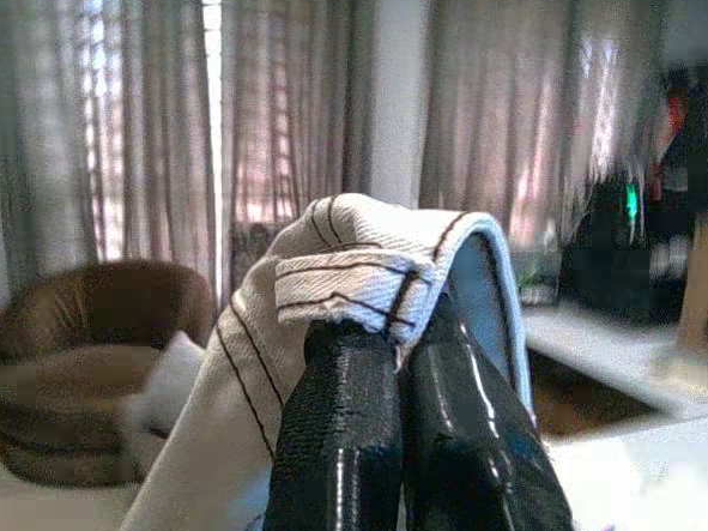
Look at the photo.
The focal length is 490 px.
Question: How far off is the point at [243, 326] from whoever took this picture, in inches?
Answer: 4.6 inches

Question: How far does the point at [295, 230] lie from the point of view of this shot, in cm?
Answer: 11.4 centimeters

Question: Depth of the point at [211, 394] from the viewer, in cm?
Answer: 11.6 centimeters

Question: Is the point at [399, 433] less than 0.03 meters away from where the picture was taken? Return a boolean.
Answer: false

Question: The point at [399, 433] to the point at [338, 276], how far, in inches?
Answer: 1.1 inches

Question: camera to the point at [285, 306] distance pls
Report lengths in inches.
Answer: 3.3 inches

